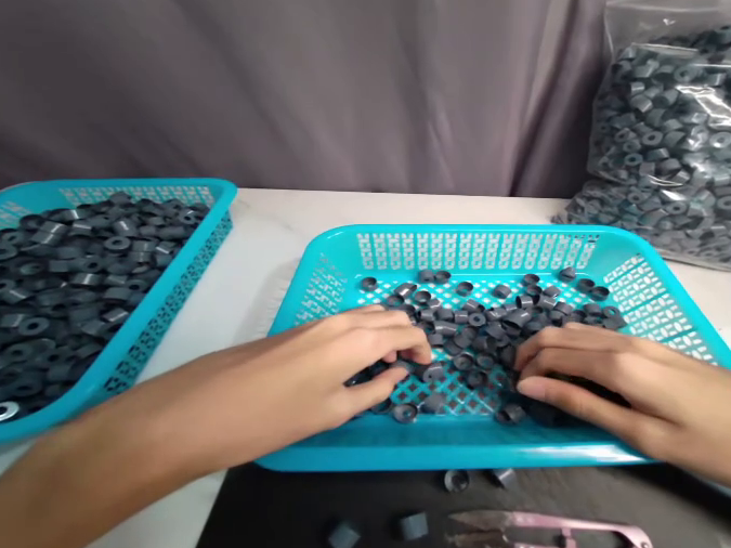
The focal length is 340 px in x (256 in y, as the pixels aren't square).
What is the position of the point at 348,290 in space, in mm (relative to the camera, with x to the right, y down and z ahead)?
(-12, 19, 322)

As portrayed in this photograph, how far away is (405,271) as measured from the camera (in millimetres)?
325

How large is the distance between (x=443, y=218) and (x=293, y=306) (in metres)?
0.234

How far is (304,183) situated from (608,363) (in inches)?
15.83

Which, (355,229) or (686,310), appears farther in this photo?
(355,229)

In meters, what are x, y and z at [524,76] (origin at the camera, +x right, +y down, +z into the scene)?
(0.131, -0.223, 0.244)

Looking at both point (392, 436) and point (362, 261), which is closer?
point (392, 436)

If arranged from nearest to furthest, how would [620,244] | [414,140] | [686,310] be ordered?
[686,310]
[620,244]
[414,140]

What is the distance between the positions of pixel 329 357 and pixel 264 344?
0.108ft

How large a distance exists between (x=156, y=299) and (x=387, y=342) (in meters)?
0.169

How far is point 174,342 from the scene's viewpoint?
1.037 feet

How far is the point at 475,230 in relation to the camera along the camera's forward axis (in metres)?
0.281

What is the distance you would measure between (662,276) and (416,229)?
0.200 meters

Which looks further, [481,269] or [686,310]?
[481,269]

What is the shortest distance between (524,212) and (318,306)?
0.283m

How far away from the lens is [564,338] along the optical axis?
191mm

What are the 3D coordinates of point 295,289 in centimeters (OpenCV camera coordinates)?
(-4.6, 1.3, 26.4)

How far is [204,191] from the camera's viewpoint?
1.261ft

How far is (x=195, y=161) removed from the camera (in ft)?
1.443

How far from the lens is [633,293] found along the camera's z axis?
247 mm

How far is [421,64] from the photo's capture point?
254 millimetres

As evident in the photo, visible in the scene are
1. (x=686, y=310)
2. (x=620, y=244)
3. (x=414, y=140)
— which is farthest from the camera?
(x=414, y=140)

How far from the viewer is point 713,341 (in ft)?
0.602
